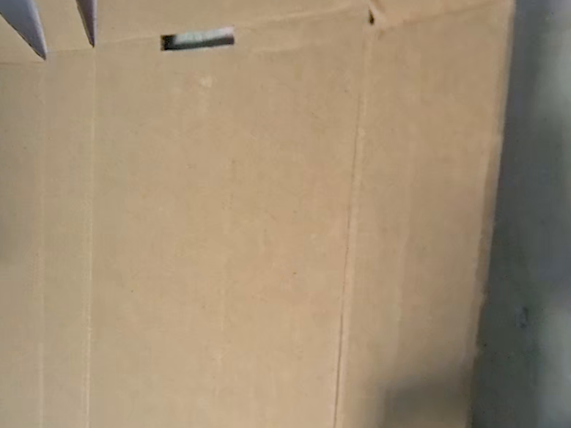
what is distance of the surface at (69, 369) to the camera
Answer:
about 0.235 meters
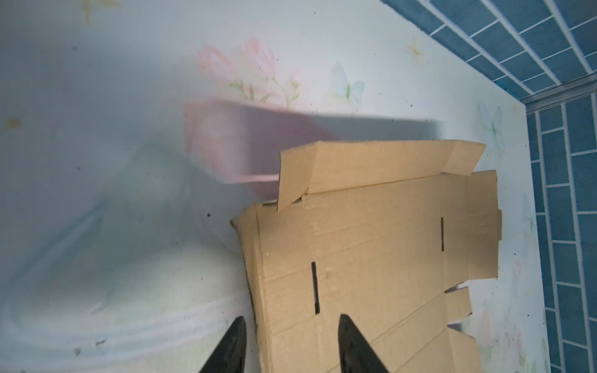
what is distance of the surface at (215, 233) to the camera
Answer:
about 0.140 meters
